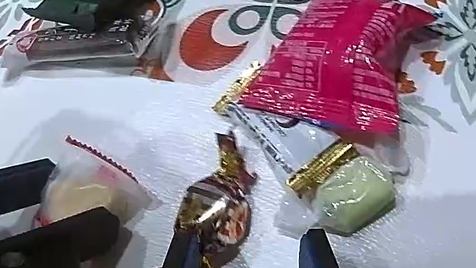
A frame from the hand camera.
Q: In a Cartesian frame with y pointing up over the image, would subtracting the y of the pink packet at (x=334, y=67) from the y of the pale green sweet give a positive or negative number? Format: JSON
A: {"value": "negative"}
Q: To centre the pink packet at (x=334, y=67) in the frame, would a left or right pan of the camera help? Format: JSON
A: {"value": "right"}
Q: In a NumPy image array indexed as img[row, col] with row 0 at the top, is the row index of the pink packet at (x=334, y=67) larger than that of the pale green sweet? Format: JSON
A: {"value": "no"}
